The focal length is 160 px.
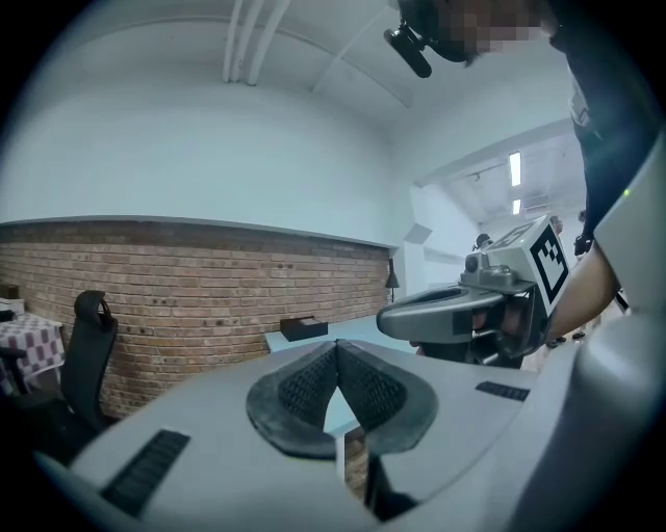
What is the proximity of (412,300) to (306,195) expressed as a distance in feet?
3.498

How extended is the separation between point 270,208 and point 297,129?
78.7 centimetres

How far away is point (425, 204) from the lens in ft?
5.161

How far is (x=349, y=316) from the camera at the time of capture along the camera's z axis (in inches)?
50.90

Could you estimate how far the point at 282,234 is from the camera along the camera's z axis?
1.067 metres

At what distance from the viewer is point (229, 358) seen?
78.2 cm

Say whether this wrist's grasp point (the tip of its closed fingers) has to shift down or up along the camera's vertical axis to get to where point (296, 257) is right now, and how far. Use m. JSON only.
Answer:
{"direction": "up", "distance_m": 0.100}

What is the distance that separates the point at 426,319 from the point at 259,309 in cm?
101.9

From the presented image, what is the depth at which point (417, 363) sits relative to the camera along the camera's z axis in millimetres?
64

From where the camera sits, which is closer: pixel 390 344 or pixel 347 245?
pixel 390 344

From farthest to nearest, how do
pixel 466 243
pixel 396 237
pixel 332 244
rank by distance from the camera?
pixel 466 243 → pixel 396 237 → pixel 332 244

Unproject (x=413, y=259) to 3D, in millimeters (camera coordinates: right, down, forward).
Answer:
(836, -48, 1572)

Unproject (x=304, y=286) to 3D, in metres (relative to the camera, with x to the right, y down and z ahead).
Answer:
(-0.218, 0.163, 1.113)

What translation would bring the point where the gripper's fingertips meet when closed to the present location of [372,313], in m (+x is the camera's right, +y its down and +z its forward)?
(0.344, 0.418, 1.324)

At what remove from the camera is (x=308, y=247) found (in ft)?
3.819

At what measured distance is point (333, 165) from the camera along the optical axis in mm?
1201

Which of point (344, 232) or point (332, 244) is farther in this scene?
point (332, 244)

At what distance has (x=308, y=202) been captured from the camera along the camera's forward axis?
1.049 metres

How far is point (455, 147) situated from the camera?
106.2 cm

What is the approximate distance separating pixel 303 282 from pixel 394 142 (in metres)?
1.980

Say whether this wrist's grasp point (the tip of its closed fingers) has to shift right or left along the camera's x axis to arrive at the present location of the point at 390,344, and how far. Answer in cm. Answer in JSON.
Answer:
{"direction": "right", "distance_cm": 28.6}

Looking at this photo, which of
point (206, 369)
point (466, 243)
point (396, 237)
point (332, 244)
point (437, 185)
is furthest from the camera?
point (466, 243)

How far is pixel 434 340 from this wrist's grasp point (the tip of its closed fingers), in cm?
7.4

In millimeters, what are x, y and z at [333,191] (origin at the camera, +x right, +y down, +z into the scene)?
(-10, -566, 1170)

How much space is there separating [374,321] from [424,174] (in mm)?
1526

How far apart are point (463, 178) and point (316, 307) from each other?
3.664m
